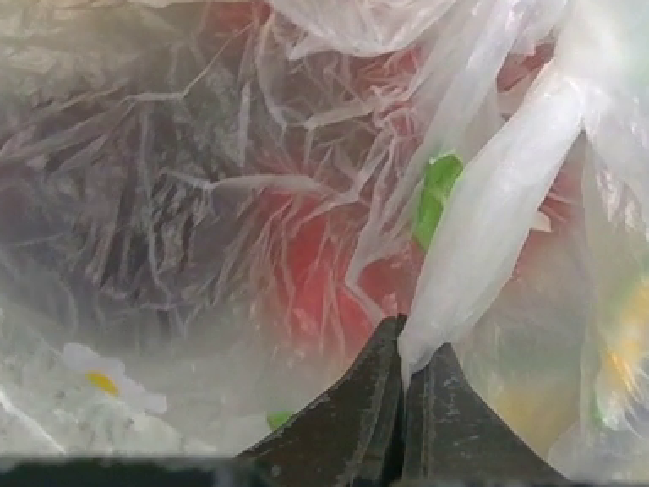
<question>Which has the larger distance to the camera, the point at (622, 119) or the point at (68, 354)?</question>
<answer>the point at (68, 354)</answer>
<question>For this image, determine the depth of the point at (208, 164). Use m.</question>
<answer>approx. 0.268 m</answer>
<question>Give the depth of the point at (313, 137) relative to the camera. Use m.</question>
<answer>approx. 0.258 m</answer>
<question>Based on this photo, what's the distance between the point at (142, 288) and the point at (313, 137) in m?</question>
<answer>approx. 0.080 m</answer>
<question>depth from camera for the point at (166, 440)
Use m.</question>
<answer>approx. 0.280 m</answer>
